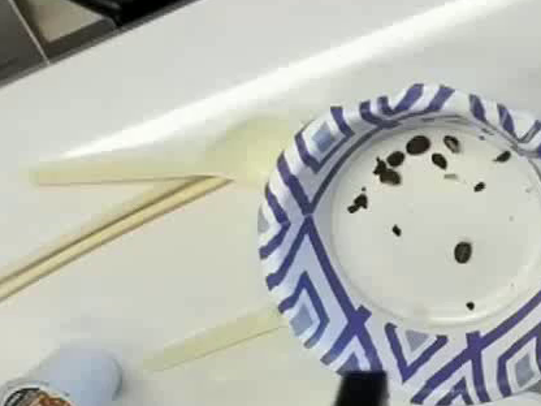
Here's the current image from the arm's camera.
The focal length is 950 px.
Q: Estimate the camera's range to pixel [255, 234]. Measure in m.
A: 0.456
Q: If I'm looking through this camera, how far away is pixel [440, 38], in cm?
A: 39.4
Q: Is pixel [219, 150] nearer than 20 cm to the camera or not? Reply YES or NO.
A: NO.
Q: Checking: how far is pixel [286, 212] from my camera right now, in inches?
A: 16.2
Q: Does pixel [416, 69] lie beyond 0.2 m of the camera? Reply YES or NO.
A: YES.
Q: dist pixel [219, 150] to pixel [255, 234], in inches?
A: 1.7
